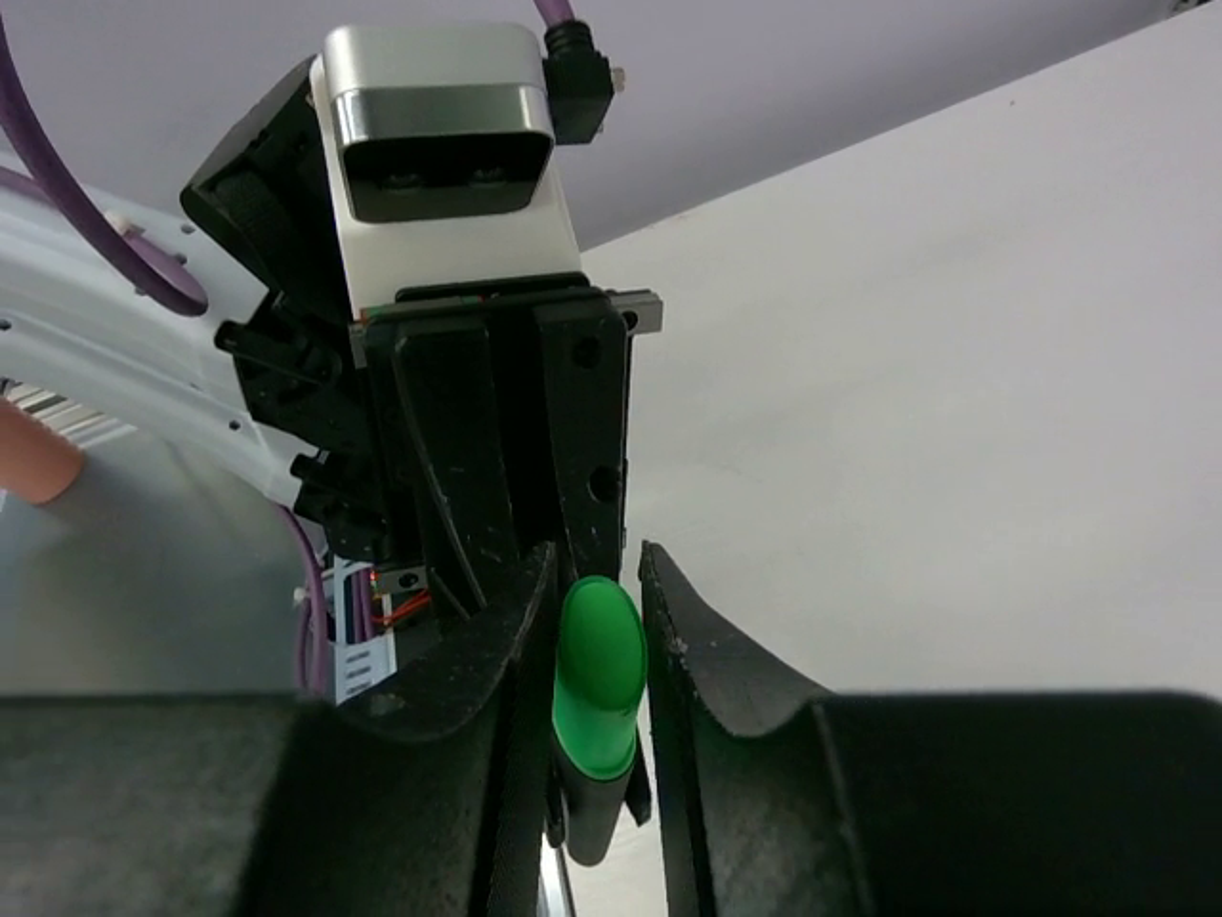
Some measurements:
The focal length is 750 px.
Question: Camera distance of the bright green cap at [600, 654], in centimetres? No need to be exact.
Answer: roughly 13 cm

